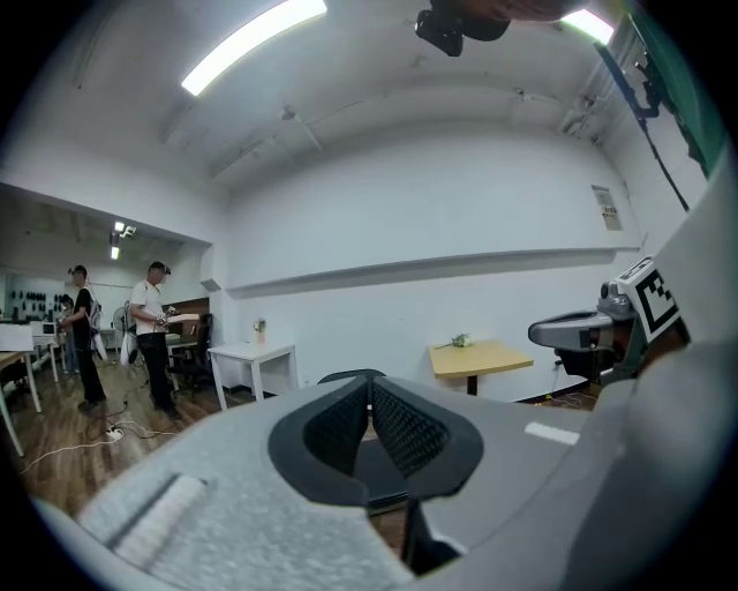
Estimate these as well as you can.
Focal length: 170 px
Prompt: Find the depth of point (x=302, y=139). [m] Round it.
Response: 1.7 metres

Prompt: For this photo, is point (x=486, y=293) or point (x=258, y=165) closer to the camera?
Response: point (x=486, y=293)

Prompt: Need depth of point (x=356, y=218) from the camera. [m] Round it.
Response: 1.6 metres

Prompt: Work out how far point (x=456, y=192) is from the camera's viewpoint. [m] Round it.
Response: 1.4 metres

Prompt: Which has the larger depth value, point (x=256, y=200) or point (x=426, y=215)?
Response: point (x=256, y=200)

